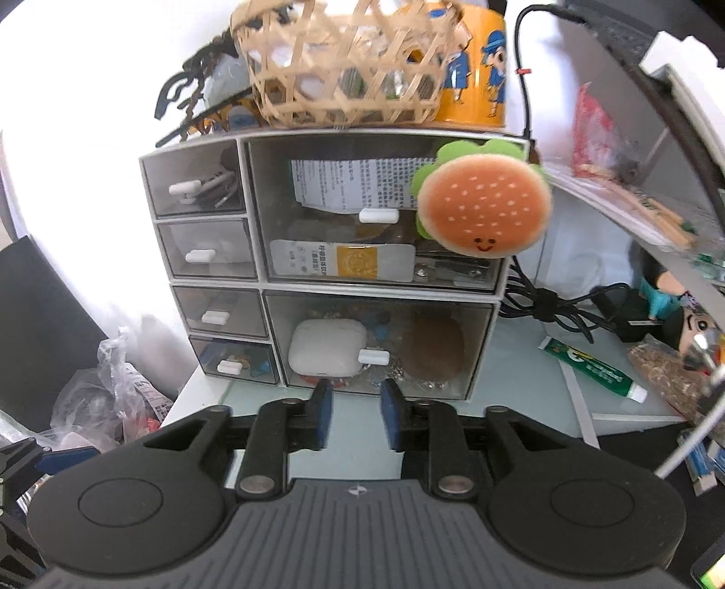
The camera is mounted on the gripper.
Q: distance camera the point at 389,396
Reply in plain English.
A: The point at 389,396 is at a depth of 10.7 centimeters.
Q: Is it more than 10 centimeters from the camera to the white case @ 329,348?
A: yes
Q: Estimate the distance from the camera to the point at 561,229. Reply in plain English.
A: The range from the camera to the point at 561,229 is 30.3 centimeters.
